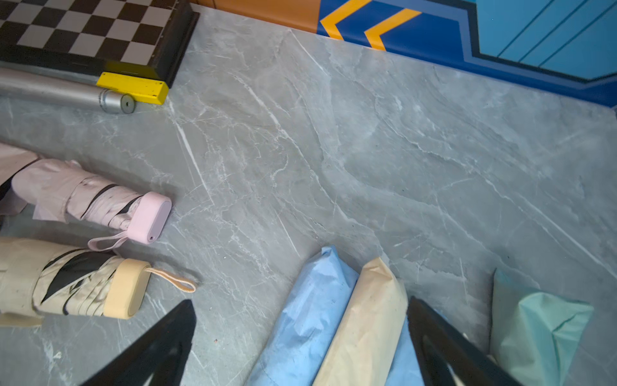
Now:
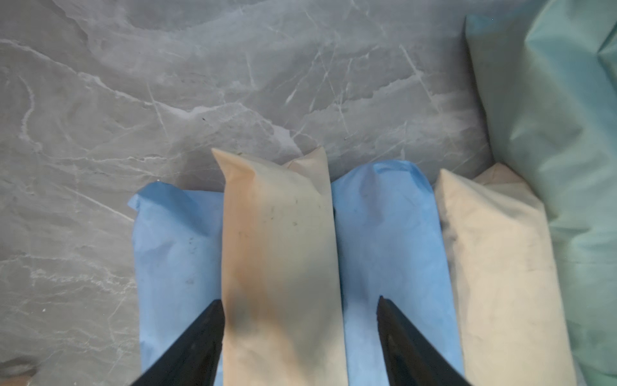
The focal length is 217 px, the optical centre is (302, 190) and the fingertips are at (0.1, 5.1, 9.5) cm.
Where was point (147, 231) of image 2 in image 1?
[327, 266]
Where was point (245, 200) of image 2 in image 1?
[380, 285]
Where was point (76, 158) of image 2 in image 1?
[287, 201]
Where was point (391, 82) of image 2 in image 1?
[448, 272]
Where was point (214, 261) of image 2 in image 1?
[346, 299]
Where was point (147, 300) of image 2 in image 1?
[305, 295]
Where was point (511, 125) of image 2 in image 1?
[503, 337]
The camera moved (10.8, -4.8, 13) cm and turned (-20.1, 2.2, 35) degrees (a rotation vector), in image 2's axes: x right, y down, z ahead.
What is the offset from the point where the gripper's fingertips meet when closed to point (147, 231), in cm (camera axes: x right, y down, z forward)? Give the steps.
Same point in image 1: (327, 266)
Lens distortion: small
Without the rotation = (327, 266) rotated by (20.1, -2.2, -35) degrees = (333, 167)
Parallax in x = 333 − 147 = 186 px
Pixels from centre = 333 − 302 = 31 px
Depth = (focal length × move right − pixels from centre × move ahead) / parallax = (217 × 10.8 − 31 × 13) / 186 = (2343.6 − 403) / 186 = 1940.6 / 186 = 10.4 cm
Right of the camera = (x − centre x) × depth / focal length = (147 − 302) × 10.4 / 217 = -7.4 cm
Down from the camera = (y − centre y) × depth / focal length = (231 − 190) × 10.4 / 217 = 2.0 cm
From the fingertips = (right, down, depth) − fingertips = (-7.4, 2.0, 10.4) − (0.1, 5.1, 9.5) = (-7.5, -3.1, 0.9) cm
Would closing now pinch that exact spot? no
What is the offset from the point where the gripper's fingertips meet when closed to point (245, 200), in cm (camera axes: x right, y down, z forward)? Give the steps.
Same point in image 1: (380, 285)
Lens distortion: small
Without the rotation = (380, 285) rotated by (20.1, -2.2, -35) degrees = (384, 153)
Parallax in x = 384 − 245 = 139 px
Pixels from centre = 384 − 302 = 82 px
Depth = (focal length × move right − pixels from centre × move ahead) / parallax = (217 × 10.8 − 82 × 13) / 139 = (2343.6 − 1066) / 139 = 1277.6 / 139 = 9.2 cm
Right of the camera = (x − centre x) × depth / focal length = (245 − 302) × 9.2 / 217 = -2.4 cm
Down from the camera = (y − centre y) × depth / focal length = (200 − 190) × 9.2 / 217 = 0.4 cm
From the fingertips = (right, down, depth) − fingertips = (-2.4, 0.4, 9.2) − (0.1, 5.1, 9.5) = (-2.5, -4.7, -0.3) cm
Would closing now pinch that exact spot? no
